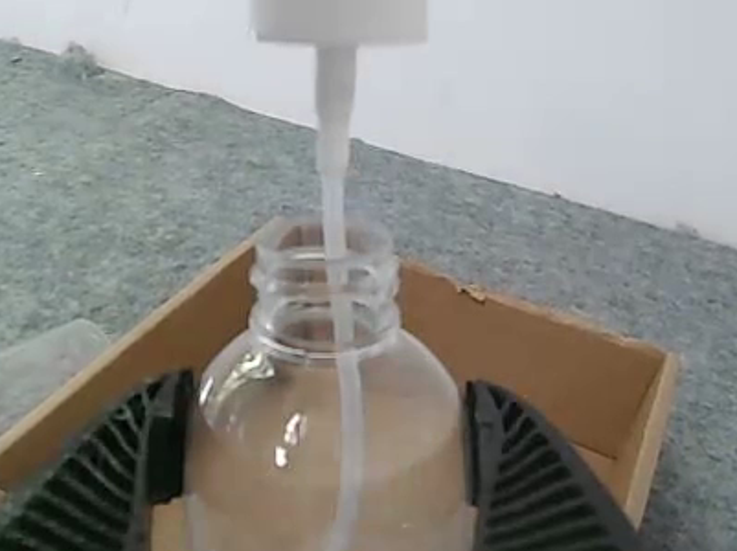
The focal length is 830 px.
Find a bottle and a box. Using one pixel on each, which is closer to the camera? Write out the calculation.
Bottle: at (263, 445), depth: about 11.3 cm
Box: at (601, 386), depth: about 29.5 cm
Compare the depths: 11.3 < 29.5
Closer to the camera: bottle
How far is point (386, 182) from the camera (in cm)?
48.3
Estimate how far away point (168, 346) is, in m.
0.277
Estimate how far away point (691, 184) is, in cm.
45.1
